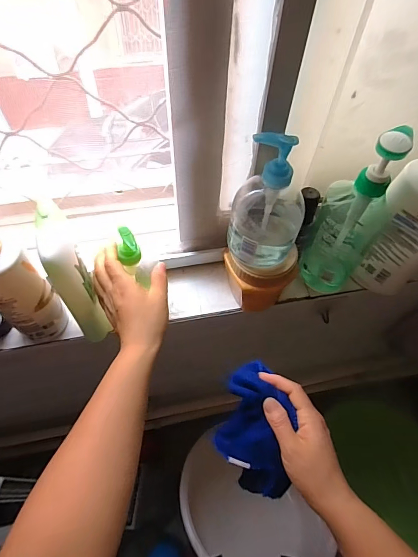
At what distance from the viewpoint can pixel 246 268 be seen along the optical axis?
1.477 feet

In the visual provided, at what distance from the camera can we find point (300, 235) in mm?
504

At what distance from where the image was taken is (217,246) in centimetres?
54.2

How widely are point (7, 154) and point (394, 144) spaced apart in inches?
27.16

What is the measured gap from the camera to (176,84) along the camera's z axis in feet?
1.061

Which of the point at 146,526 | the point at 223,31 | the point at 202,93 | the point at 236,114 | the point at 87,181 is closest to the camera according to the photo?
the point at 223,31

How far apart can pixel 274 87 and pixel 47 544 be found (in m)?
0.417

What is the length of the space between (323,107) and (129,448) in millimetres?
416

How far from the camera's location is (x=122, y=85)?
1.801 feet

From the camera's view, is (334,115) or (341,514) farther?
(334,115)

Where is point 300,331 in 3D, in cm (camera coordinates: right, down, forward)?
(20.7, 11.6, 80.3)

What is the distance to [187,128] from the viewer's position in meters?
0.359

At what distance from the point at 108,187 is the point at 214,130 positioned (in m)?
0.312

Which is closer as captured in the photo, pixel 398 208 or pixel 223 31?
pixel 223 31

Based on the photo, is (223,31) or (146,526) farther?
(146,526)

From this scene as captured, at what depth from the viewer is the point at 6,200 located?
2.026 feet

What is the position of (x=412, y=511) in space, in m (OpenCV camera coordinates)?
(0.552, 0.628, 0.983)

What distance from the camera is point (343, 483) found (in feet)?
1.123

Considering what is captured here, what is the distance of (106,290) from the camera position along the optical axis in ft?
1.364

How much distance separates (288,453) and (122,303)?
9.10 inches

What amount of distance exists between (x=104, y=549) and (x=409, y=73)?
540 millimetres

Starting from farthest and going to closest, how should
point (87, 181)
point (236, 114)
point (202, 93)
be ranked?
point (87, 181), point (236, 114), point (202, 93)

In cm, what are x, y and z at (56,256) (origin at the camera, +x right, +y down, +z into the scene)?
(-14.9, -2.3, 34.2)
